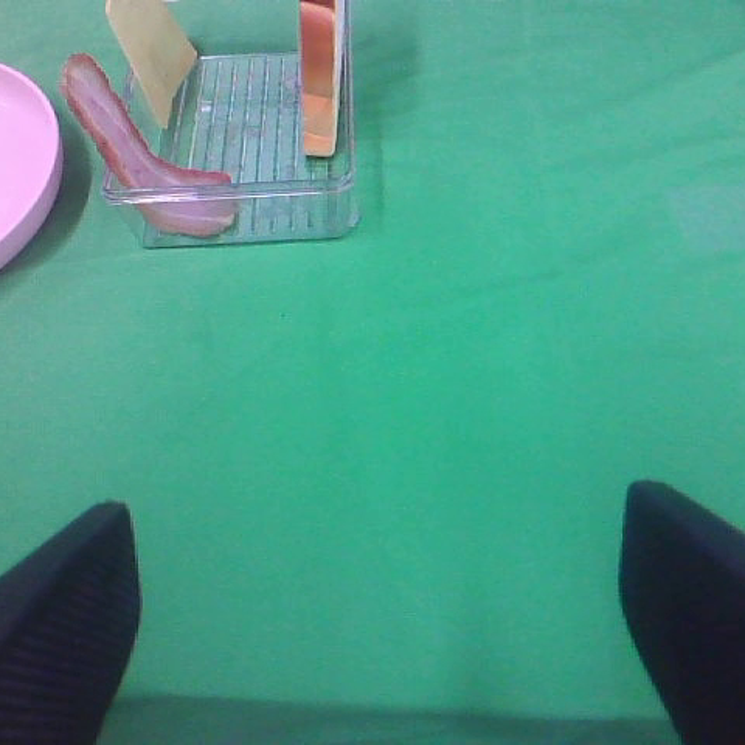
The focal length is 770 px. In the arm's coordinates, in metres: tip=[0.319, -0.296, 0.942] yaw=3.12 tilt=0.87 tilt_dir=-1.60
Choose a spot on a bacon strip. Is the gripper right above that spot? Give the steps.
Bacon strip: pixel (98, 109)
Where the gripper would land: (351, 682)
Error right in the image ≈ -0.127 m
Error up in the image ≈ 0.260 m
Image right, in the arm's axes = (cos(yaw), sin(yaw)) = (cos(3.12), sin(3.12)) = (-1.000, 0.022)
Image up, in the arm's axes = (-sin(yaw), cos(yaw)) = (-0.022, -1.000)
Move = error right × image right + error up × image up = -0.127 × (-1.000, 0.022) + 0.260 × (-0.022, -1.000) = (0.121, -0.263) m
Target = tip + move = (0.319, -0.296) + (0.121, -0.263) = (0.440, -0.559) m
Length of the move = √(0.121² + (-0.263)²) = 0.289 m
Lined up (within 0.02 m)? 0.289 ≥ 0.02, so no
